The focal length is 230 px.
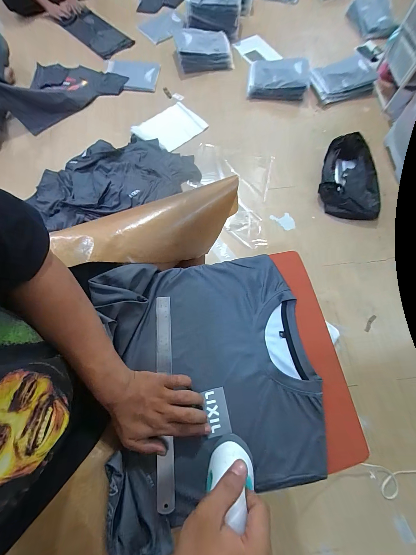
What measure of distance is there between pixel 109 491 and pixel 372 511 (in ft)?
2.94

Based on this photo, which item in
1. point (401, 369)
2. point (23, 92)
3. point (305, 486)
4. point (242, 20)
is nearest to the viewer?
point (305, 486)

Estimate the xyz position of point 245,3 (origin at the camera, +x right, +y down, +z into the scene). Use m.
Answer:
(0.253, -1.825, 1.545)

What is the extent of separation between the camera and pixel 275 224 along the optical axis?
109.7 cm

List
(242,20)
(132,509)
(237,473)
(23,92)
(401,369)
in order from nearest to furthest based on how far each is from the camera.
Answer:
(237,473) → (132,509) → (401,369) → (23,92) → (242,20)

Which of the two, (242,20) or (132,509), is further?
(242,20)

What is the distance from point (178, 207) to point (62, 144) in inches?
55.06

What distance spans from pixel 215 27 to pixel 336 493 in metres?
2.43

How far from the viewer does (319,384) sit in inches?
15.55

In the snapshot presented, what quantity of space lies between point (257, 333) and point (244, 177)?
1001mm

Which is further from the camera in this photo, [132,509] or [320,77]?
[320,77]

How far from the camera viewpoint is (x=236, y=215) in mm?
1094

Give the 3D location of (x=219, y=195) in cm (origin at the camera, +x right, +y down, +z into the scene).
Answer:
(2.7, -19.6, 55.4)

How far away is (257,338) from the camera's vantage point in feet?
1.41

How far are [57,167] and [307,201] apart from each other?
1.51 metres

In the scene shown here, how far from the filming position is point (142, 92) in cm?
143.2

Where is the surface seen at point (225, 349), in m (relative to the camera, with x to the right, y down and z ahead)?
(0.033, 0.131, 0.424)

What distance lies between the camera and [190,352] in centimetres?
42.3

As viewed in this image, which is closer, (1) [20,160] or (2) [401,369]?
(2) [401,369]

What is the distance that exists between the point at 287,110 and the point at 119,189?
3.530 ft

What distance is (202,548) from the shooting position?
0.21 metres

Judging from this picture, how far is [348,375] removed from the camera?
0.87 metres

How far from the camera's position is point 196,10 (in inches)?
56.66
